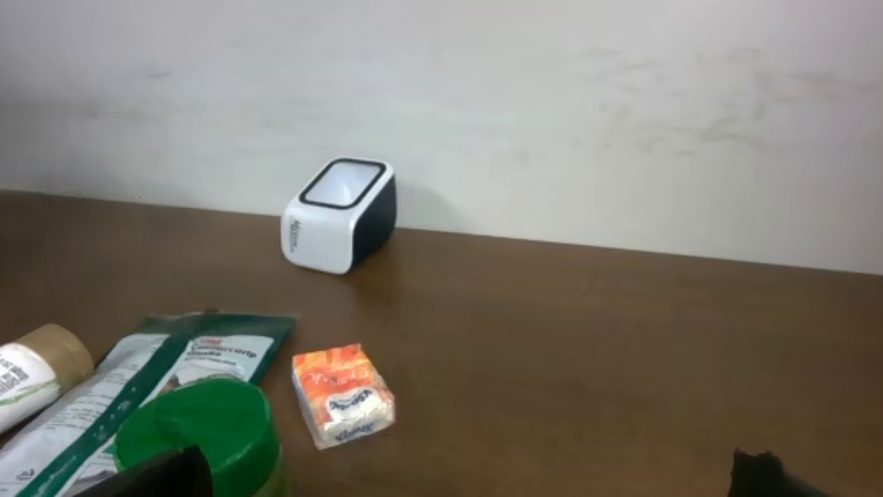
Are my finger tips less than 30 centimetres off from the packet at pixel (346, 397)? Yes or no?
yes
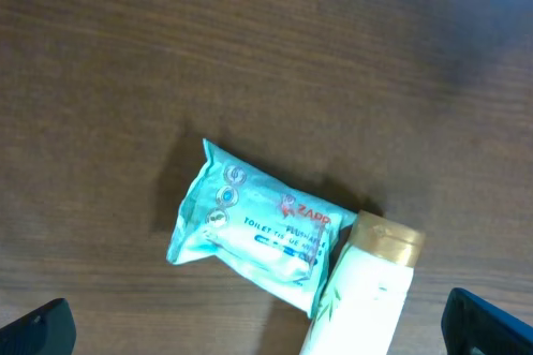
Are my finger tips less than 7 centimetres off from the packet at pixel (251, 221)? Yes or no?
no
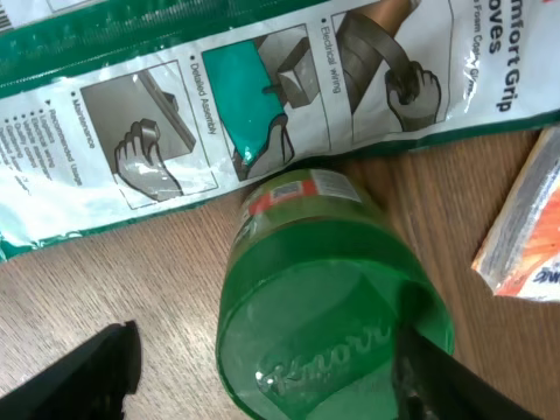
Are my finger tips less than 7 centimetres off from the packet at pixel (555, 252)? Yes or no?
no
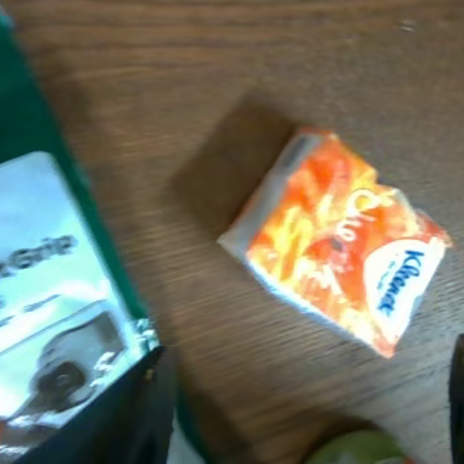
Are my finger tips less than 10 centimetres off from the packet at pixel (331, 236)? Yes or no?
yes
